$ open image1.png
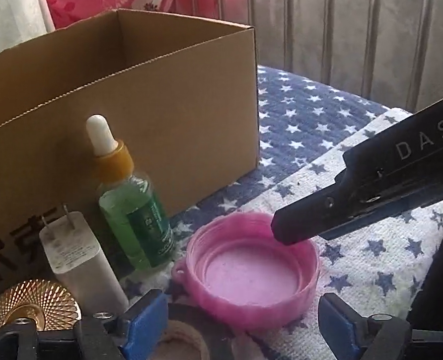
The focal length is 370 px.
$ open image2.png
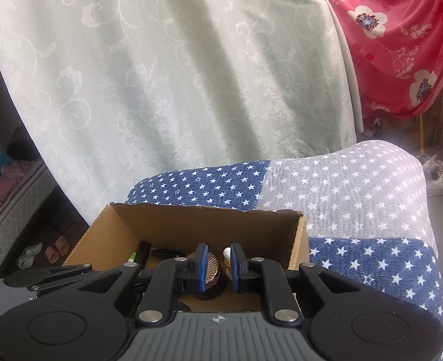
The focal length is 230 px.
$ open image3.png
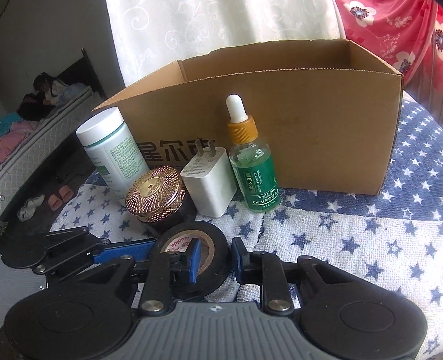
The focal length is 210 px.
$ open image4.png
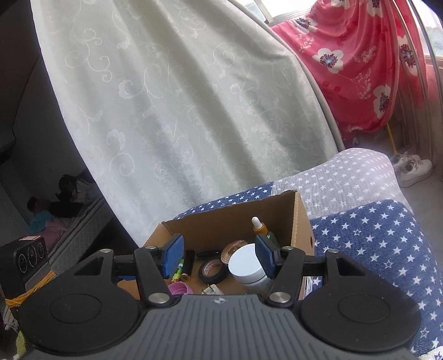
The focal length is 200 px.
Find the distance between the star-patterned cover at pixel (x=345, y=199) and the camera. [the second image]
Close to 32.7 cm.

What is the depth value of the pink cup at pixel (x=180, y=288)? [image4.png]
Its depth is about 36.5 cm.

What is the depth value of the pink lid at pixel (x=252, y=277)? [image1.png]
It's roughly 18.6 cm from the lens.

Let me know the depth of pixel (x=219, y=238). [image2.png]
Maybe 27.7 cm.

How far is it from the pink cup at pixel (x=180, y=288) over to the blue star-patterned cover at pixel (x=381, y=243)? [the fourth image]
~36.2 cm

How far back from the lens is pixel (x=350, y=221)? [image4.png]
It's about 30.2 cm away.

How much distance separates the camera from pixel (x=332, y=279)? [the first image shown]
It's 19.6 cm away.

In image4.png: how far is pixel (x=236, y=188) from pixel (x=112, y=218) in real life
161.3 cm

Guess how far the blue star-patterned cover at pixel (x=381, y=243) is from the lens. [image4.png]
I'd say 23.1 cm.

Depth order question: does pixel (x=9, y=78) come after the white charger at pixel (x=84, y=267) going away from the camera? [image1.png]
Yes.

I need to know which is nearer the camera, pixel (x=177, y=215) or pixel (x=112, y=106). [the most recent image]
I'd say pixel (x=112, y=106).

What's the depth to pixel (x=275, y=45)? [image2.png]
Estimated at 78.3 cm.

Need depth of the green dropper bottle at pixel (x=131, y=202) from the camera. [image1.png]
I'd estimate 18.5 cm.

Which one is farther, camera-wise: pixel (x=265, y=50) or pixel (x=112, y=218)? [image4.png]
Probably pixel (x=112, y=218).

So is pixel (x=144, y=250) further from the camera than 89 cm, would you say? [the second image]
No.

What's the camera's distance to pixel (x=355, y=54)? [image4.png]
About 76.1 cm from the camera.

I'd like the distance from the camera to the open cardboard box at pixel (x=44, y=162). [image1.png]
Looks like 17.2 cm.

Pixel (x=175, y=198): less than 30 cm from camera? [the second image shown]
No.

